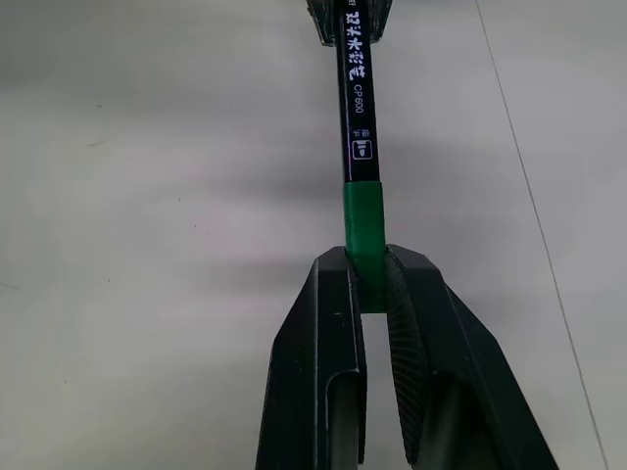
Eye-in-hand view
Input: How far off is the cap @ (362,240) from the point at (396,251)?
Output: Approx. 9 millimeters.
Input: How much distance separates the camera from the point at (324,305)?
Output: Approx. 70 millimeters.
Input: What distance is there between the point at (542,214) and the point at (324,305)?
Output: Approx. 239 millimeters.
